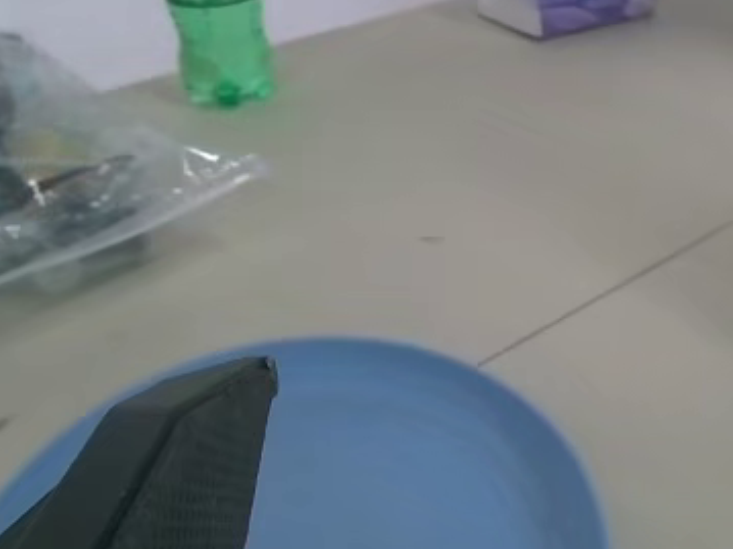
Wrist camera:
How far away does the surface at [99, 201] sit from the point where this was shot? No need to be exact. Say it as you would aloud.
four hundred seventeen millimetres

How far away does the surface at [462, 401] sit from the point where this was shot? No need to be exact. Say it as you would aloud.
three hundred seven millimetres

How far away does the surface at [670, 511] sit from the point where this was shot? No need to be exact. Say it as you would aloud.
two hundred seventy millimetres

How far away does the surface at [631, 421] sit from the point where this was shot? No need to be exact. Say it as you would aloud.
three hundred eight millimetres

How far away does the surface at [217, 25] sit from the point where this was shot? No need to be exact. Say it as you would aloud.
five hundred sixty-nine millimetres

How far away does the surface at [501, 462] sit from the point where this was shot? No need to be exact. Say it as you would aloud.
two hundred eighty-six millimetres

